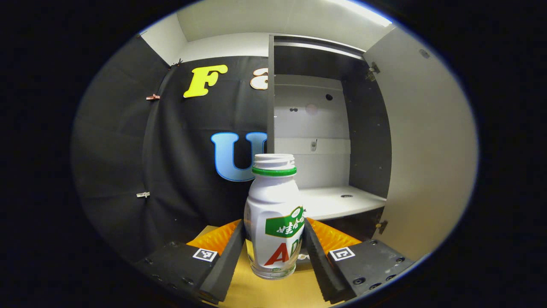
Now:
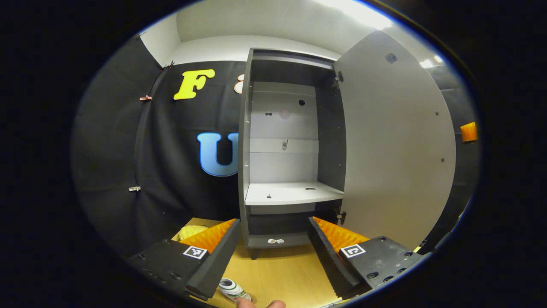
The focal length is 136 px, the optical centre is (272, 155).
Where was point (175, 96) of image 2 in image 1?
[185, 94]
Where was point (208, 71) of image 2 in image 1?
[220, 67]
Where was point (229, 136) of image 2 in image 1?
[247, 136]
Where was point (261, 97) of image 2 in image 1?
[284, 91]
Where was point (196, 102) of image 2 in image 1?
[209, 100]
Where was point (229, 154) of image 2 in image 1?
[248, 156]
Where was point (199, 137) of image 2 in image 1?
[213, 137]
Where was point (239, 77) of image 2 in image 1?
[254, 72]
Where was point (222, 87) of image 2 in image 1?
[237, 83]
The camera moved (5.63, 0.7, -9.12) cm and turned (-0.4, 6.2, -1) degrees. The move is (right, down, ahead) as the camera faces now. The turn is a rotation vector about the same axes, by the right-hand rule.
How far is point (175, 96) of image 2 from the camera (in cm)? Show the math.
Same point in image 1: (185, 94)
Lens distortion: too large to triangulate
Estimated depth ≈ 69.8 cm
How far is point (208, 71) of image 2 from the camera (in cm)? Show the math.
Same point in image 1: (220, 67)
Lens distortion: too large to triangulate
Estimated depth ≈ 76.1 cm
